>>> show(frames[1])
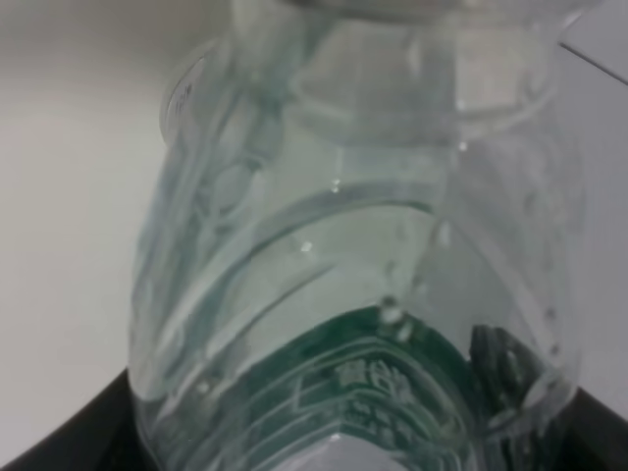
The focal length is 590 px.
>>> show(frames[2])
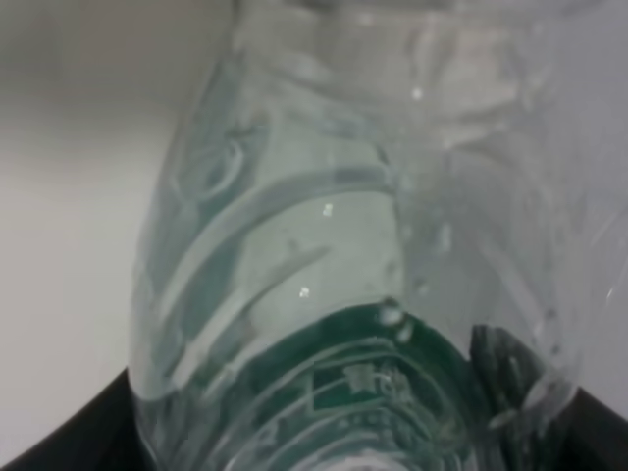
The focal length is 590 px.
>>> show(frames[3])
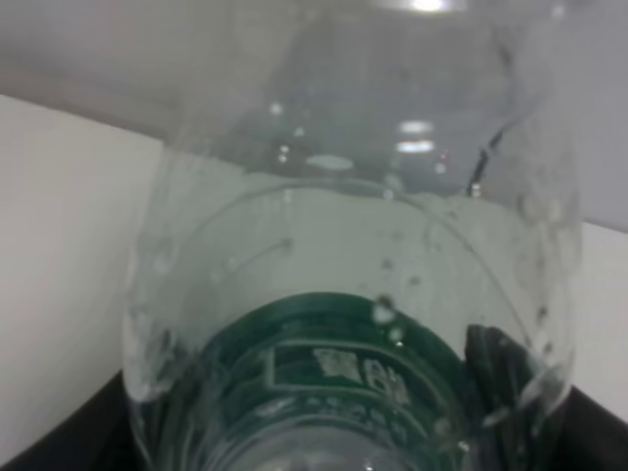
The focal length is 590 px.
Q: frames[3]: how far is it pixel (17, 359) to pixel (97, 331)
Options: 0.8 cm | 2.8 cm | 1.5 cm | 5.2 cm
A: 2.8 cm
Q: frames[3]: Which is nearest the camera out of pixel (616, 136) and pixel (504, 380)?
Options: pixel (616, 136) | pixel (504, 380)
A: pixel (504, 380)
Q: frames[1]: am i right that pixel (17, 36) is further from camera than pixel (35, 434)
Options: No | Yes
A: No
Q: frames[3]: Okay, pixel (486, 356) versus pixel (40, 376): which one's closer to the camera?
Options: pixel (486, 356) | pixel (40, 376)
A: pixel (486, 356)
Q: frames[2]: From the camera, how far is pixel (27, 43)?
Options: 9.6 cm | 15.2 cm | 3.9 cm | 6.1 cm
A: 15.2 cm
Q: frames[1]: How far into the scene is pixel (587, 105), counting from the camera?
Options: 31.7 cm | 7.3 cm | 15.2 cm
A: 31.7 cm
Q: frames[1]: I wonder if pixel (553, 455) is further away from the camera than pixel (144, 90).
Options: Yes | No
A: No
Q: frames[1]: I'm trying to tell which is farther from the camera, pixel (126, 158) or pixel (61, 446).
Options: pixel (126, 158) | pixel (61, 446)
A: pixel (126, 158)
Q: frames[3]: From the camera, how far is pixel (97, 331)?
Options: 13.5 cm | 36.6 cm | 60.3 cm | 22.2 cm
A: 22.2 cm
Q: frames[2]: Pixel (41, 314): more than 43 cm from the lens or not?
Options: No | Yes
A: No
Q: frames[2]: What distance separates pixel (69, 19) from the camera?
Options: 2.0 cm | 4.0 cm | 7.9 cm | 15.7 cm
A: 15.7 cm
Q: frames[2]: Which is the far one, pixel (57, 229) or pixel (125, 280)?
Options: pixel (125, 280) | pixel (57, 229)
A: pixel (125, 280)
